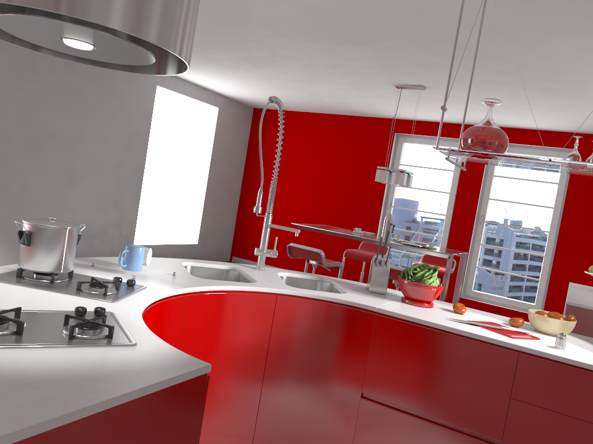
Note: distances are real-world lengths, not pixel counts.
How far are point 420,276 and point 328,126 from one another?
5.65 m

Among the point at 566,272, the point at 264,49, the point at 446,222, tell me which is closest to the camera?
the point at 264,49

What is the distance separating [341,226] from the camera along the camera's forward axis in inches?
304

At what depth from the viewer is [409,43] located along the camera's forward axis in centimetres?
396

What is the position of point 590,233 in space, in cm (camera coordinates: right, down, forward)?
(353, 14, 616)

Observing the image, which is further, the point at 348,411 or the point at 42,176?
the point at 42,176

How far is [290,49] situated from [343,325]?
310 centimetres

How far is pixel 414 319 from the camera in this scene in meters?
2.21

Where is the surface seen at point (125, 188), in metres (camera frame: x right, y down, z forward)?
(-2.15, -0.43, 6.47)

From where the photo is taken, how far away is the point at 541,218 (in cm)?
653

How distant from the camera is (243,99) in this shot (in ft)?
25.7

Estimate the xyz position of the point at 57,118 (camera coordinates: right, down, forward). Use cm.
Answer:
(-255, -111, 549)

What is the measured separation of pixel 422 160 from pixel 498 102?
16.5 ft

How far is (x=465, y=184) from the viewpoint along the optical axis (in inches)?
271

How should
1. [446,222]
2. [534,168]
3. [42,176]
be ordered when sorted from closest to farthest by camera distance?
1. [534,168]
2. [42,176]
3. [446,222]

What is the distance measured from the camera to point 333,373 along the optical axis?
2.37 metres

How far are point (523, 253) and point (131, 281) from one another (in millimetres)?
5904

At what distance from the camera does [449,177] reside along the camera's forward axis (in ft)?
23.3

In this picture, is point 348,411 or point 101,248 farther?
point 101,248

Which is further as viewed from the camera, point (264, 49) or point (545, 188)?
point (545, 188)

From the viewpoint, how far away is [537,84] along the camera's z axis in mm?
4490

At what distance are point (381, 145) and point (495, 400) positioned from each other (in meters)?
5.72

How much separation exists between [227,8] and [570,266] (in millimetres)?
5025
